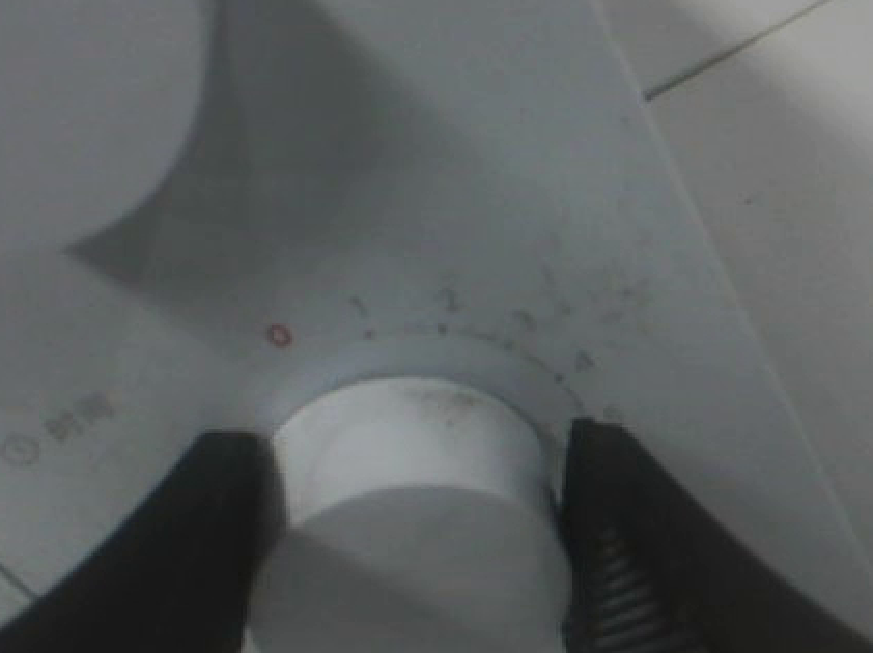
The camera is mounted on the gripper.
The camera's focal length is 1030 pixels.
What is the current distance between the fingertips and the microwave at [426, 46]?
0.053m in a straight line.
